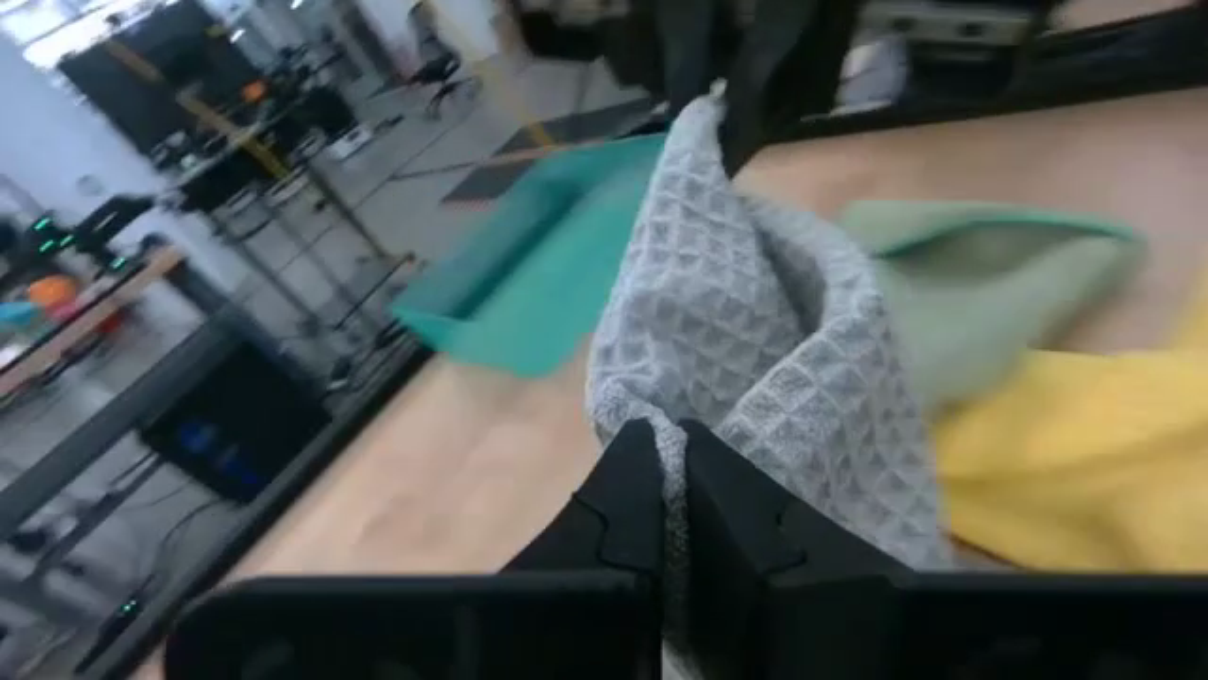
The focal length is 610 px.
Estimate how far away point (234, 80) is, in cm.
256.3
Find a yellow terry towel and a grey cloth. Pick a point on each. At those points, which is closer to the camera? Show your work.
Yellow terry towel: pixel (1071, 454), depth ≈ 23.2 cm
Grey cloth: pixel (744, 340), depth ≈ 13.3 cm
Depths: 13.3 < 23.2
Closer to the camera: grey cloth
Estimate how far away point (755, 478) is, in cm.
8.0
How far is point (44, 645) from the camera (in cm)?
223.5
